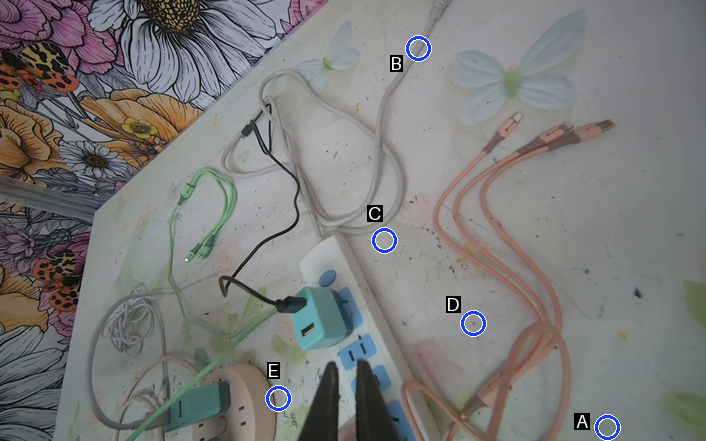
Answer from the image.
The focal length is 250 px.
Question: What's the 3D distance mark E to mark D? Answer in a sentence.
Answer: The actual distance between mark E and mark D is close to 21.2 centimeters.

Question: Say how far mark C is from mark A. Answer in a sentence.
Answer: The segment joining mark C and mark A has a length of 18.8 centimeters.

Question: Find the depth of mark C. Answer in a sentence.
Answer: Mark C has a depth from the camera of 25.0 centimeters.

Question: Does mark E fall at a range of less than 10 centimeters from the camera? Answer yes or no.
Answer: no

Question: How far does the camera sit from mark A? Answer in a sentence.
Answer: Relative to the camera, mark A sits at a depth of 15.0 centimeters.

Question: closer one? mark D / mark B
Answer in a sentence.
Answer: Looking at mark D and mark B, the camera sits closer to mark D.

